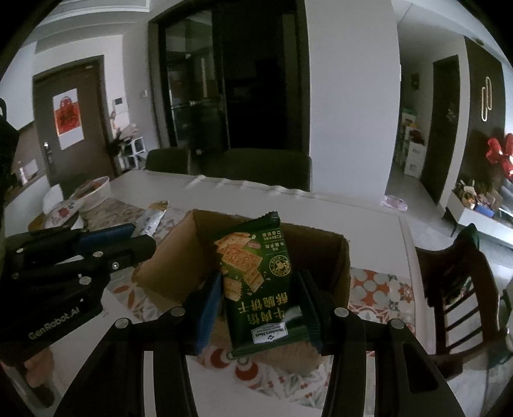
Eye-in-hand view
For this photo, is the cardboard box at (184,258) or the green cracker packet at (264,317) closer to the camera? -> The green cracker packet
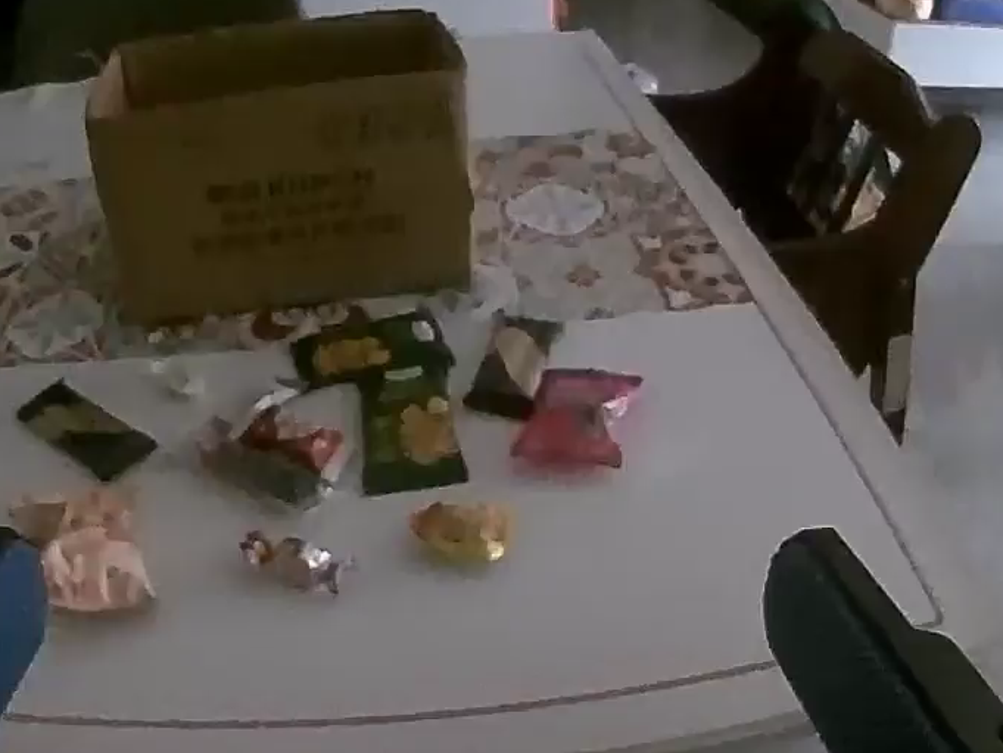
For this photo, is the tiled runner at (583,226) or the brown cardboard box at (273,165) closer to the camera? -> The brown cardboard box
